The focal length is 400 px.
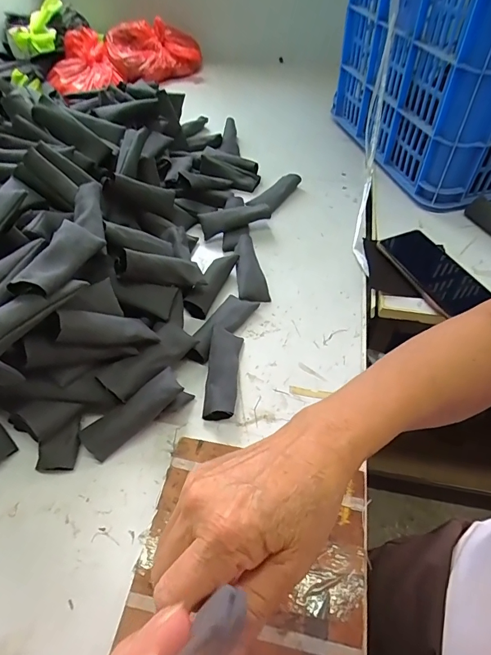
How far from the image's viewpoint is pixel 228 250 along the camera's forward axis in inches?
22.97

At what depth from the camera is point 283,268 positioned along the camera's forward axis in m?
0.56

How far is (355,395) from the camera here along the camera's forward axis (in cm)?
24.8

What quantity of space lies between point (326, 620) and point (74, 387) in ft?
0.96

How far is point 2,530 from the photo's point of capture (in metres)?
0.35

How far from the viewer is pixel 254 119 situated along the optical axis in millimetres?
1031

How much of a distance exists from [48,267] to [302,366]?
0.911 feet

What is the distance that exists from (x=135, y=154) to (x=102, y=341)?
1.020 feet

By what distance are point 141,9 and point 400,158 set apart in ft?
3.72

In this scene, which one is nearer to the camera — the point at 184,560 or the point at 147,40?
the point at 184,560

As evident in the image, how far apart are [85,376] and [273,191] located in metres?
0.43

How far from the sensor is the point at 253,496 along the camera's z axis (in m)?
0.18

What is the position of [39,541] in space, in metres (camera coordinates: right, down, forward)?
(-0.179, 0.185, 0.346)

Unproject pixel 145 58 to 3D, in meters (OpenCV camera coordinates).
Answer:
(-0.238, -0.640, 0.950)

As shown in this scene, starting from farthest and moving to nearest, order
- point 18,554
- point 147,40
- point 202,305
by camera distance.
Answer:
1. point 147,40
2. point 202,305
3. point 18,554

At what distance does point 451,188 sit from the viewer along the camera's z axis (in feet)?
1.95

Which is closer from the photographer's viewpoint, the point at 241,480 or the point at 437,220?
the point at 241,480

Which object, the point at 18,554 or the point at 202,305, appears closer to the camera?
the point at 18,554

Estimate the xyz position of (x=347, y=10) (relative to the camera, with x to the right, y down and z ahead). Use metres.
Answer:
(0.171, -0.531, 0.669)

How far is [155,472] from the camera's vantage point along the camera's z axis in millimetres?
382

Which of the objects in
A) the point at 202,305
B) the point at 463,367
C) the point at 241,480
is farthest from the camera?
the point at 202,305

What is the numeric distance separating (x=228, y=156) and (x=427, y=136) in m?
0.32

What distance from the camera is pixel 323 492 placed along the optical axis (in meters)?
0.19
